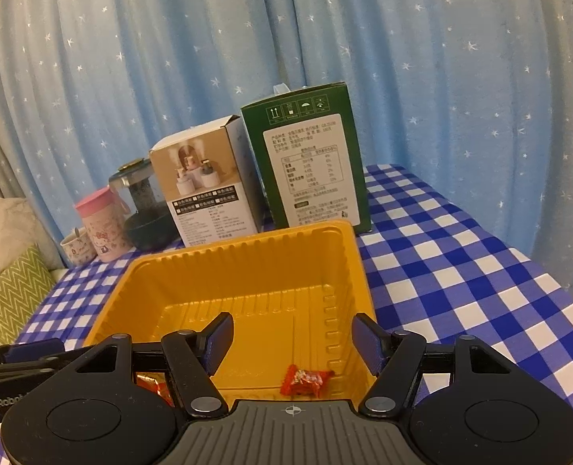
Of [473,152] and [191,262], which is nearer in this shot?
[191,262]

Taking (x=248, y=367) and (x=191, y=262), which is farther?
(x=191, y=262)

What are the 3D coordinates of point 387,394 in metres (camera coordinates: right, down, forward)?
(0.023, 0.037, 0.058)

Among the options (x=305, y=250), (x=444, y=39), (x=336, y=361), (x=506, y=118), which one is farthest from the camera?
(x=506, y=118)

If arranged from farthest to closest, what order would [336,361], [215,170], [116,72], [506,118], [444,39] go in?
[116,72], [506,118], [444,39], [215,170], [336,361]

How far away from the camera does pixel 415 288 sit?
287mm

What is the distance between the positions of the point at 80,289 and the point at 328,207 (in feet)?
1.597

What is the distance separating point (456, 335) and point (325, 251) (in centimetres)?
15.7

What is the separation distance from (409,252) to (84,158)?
0.992 meters

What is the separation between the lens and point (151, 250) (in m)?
0.528

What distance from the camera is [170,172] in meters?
0.434

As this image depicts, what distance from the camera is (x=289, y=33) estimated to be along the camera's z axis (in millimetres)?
548

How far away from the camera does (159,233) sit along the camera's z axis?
51.5 cm

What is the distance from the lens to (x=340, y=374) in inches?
8.78

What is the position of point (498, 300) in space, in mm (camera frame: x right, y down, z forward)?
(213, 66, 237)

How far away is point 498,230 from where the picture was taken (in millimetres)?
669

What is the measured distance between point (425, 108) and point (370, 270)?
463 mm

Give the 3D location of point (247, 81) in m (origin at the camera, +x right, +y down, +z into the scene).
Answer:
(-0.079, -0.306, 0.541)

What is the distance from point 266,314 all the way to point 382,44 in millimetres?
597

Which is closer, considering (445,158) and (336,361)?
(336,361)

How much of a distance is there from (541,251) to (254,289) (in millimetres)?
924

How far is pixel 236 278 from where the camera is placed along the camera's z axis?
332mm

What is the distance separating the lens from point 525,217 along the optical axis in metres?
0.659
